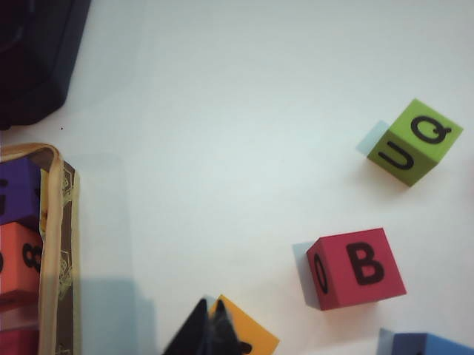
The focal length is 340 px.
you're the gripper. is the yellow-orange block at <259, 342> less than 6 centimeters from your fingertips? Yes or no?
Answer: no
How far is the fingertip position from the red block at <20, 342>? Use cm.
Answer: 19.0
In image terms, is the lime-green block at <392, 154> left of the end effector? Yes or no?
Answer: no
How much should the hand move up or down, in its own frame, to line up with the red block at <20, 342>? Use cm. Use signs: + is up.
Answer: -11.6
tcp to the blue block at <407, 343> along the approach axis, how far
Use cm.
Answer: 9.4
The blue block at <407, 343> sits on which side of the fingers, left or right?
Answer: right
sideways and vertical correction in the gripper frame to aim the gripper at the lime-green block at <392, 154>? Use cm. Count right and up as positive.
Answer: 14.7, -5.5
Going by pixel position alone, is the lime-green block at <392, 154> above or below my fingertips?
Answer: above
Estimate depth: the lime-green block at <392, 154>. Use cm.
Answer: 31.6
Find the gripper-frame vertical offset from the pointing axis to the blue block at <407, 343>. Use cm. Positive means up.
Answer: -14.6
